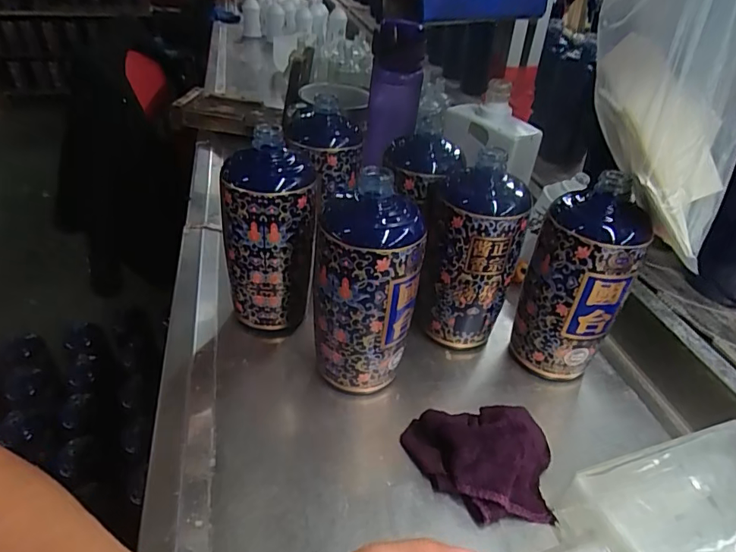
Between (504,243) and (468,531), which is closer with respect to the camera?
(468,531)

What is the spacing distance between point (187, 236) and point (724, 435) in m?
0.589

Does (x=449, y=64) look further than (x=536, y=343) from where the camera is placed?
Yes

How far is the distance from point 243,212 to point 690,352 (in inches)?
16.65

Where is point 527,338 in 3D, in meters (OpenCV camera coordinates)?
(0.146, 0.057, 0.455)

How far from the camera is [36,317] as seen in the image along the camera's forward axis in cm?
155.8

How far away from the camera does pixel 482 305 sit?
45.0 centimetres

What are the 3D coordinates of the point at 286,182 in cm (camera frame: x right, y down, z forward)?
(-6.7, -7.7, 40.7)

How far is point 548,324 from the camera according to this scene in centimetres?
42.9

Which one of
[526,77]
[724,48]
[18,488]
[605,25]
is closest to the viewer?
[18,488]

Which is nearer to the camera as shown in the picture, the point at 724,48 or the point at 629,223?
the point at 724,48

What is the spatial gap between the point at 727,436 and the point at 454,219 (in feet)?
0.860

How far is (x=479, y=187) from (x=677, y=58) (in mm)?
158

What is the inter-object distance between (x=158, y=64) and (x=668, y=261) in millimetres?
1294

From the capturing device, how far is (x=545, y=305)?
42.2 centimetres

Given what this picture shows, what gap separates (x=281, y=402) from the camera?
0.429m

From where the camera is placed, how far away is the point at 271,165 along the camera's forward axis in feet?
1.341

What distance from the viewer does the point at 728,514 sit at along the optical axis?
32.1 cm

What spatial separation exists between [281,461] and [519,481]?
0.177 m

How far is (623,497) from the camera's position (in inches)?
12.57

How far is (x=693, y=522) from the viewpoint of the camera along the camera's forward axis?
12.34 inches

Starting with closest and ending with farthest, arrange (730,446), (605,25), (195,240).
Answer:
(730,446) → (605,25) → (195,240)

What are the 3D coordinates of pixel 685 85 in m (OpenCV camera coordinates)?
(0.214, -0.129, 0.335)
